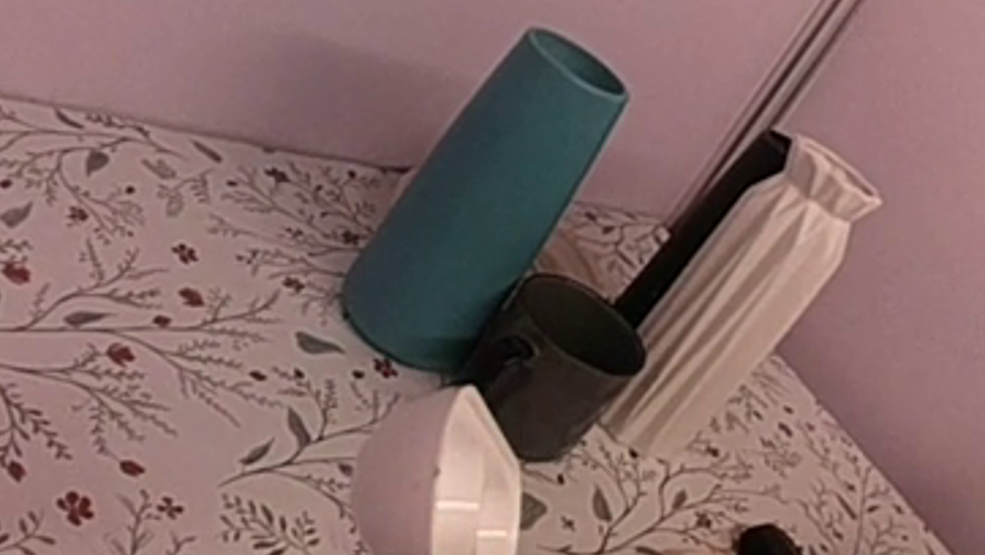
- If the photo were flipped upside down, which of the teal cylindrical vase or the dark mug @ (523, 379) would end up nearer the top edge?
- The dark mug.
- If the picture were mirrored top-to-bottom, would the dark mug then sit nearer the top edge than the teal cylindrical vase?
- Yes.
